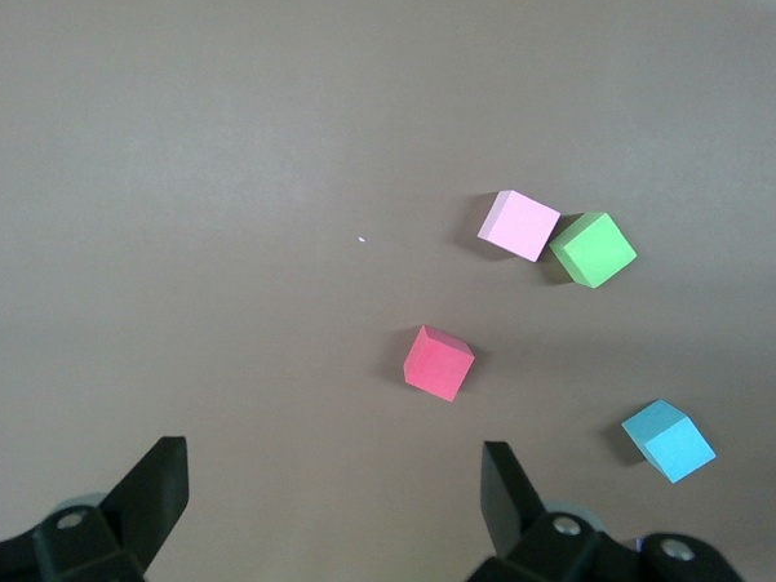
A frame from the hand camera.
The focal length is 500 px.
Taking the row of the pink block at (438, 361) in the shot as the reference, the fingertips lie below it.
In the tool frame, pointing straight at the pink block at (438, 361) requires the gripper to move down.
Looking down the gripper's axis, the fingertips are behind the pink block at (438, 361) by 0.401 m.
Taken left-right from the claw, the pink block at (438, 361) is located 0.091 m to the right.
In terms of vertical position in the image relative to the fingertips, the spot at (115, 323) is further up.
